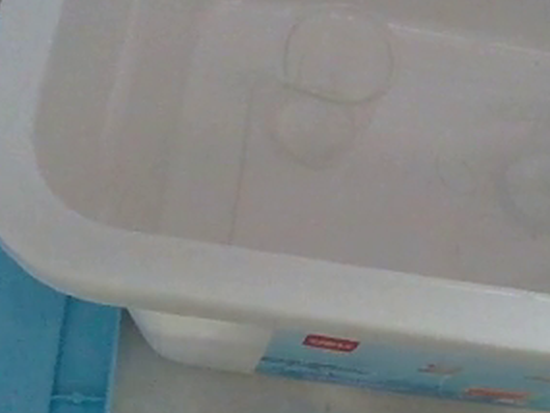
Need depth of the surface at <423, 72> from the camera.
0.376 m

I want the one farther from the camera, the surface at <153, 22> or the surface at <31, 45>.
the surface at <153, 22>

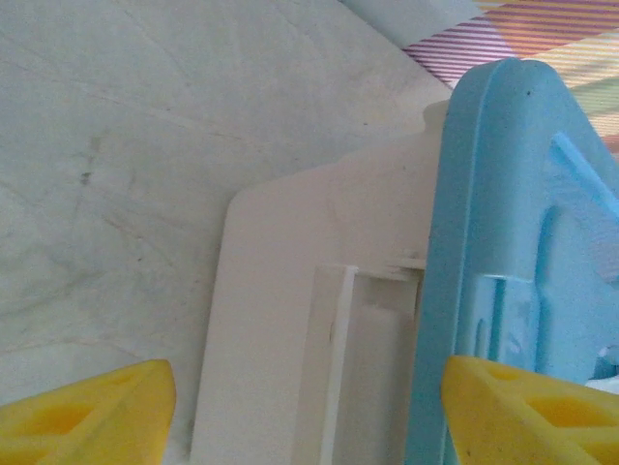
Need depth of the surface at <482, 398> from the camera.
0.073 m

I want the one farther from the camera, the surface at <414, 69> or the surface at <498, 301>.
the surface at <414, 69>

